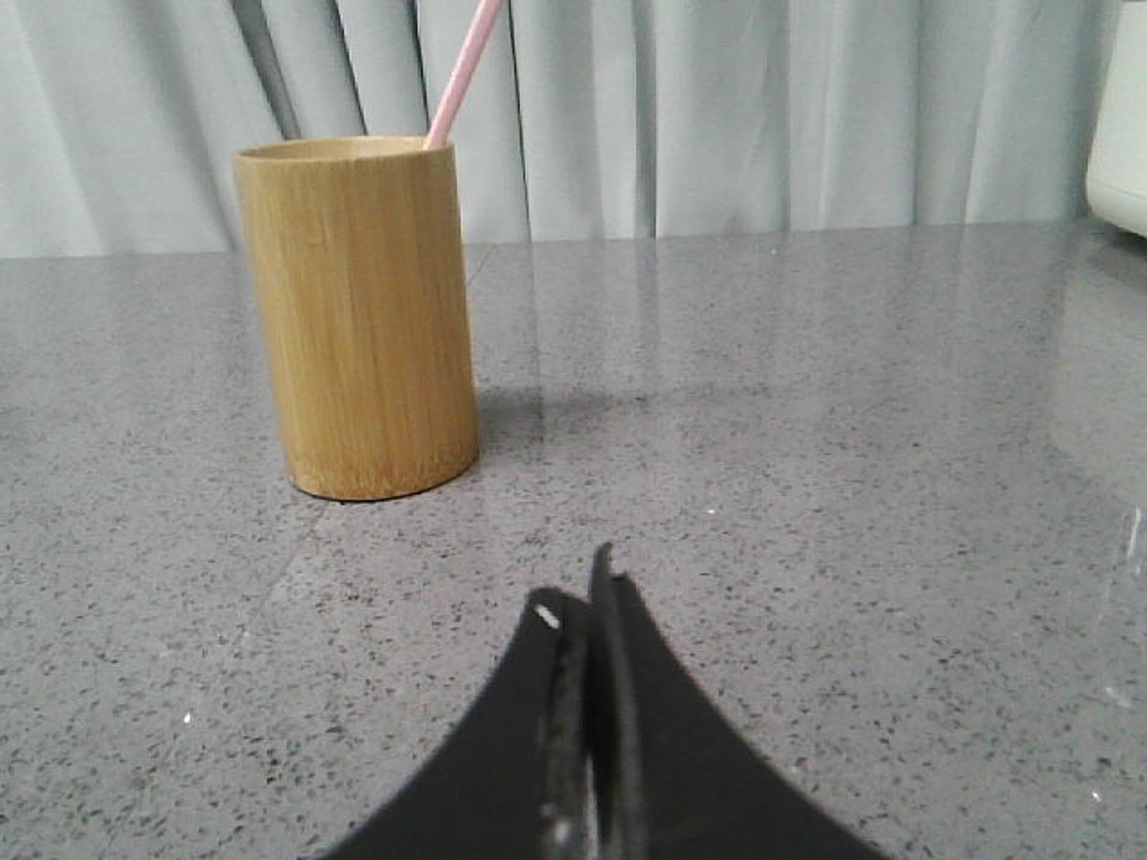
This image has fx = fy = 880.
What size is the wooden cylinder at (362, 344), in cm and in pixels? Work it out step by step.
True span ~ 15.1 cm
Endpoints: (341, 138), (379, 498)
Span in pixels = sqrt((379 - 341)**2 + (498 - 138)**2) = 362 px
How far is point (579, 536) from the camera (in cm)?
31.5
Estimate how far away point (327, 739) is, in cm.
23.1
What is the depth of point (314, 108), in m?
0.73
